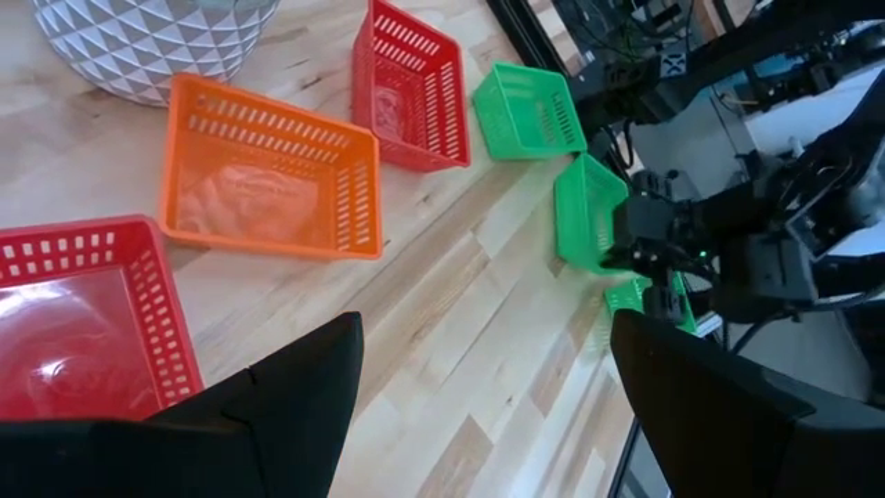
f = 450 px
**Question:** How far is the orange basket at pixel 271,173 from where the fingertips are? In centimeters, please. Tell me briefly.
**Answer:** Approximately 32.1 centimetres.

